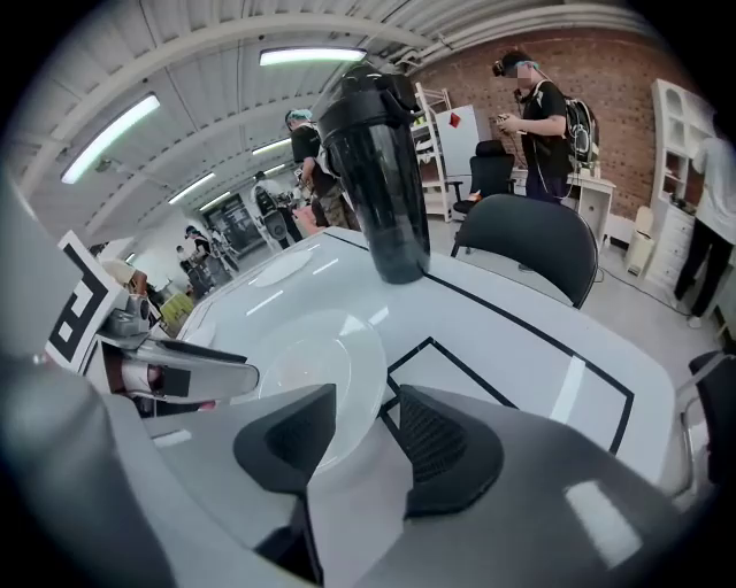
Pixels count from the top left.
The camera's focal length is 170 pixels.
Operator: Need the farther of the point at (478,372) and the black chair at pixel (522,244) from the camera.
Robot: The black chair at pixel (522,244).
Operator: Tell me how much more distant the point at (393,294) is than the tall black bottle at pixel (378,171). In centimetres, please.
Robot: About 6.2 cm.
Operator: Say which is more distant from the camera: the point at (389,153) or the point at (324,340).
Robot: The point at (324,340).
